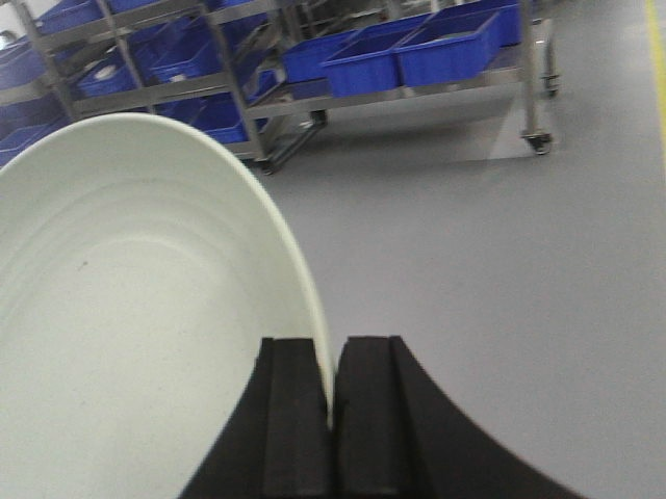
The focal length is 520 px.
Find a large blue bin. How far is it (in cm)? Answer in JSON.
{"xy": [452, 49], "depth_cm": 202.7}
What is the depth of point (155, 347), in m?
0.21
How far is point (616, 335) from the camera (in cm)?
129.9
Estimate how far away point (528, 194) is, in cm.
195.8
